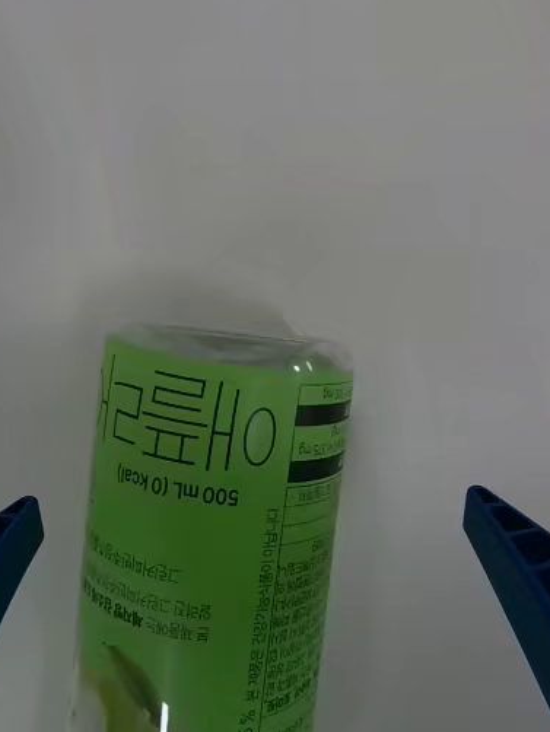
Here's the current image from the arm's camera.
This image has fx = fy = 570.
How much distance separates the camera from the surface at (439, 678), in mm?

192

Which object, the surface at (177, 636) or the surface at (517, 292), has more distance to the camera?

surface at (517, 292)

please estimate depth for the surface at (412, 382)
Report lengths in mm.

187

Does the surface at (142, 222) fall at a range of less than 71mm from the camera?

no

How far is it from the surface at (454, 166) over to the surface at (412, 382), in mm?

72

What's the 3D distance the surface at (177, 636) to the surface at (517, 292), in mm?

146

